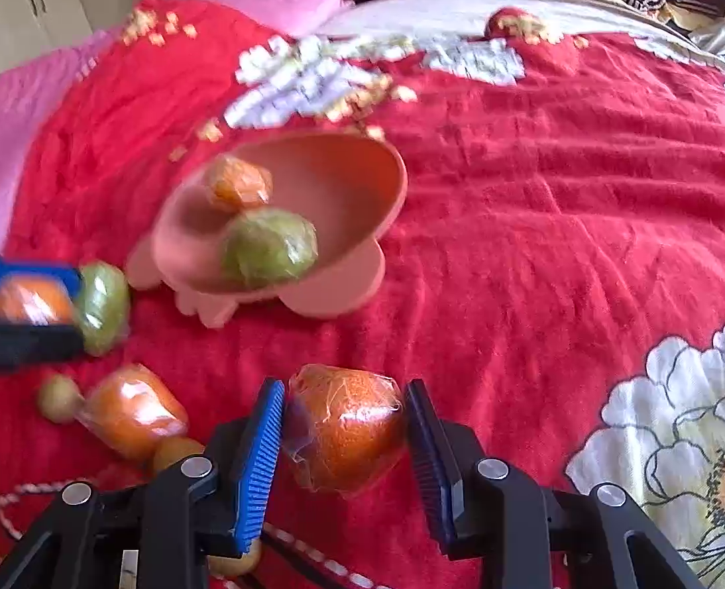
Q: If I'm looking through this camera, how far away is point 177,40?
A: 15.4 in
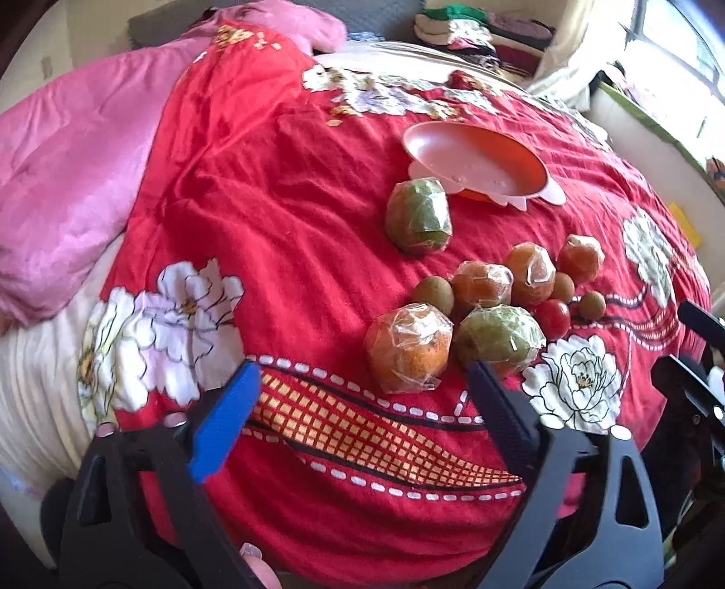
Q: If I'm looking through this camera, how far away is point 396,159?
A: 9.2 in
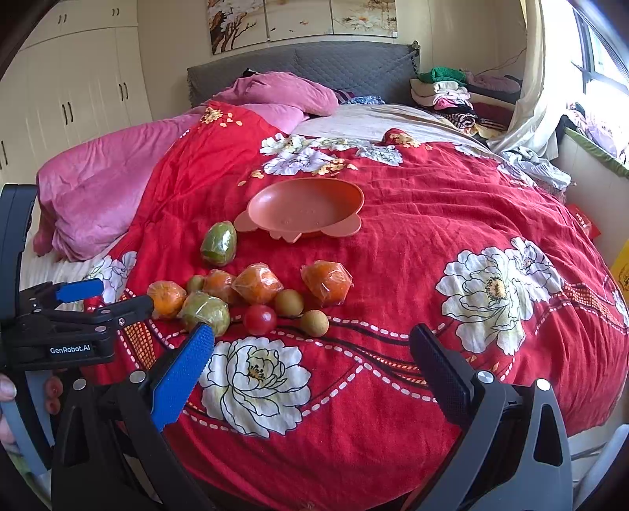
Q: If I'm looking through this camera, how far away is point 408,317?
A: 7.5 in
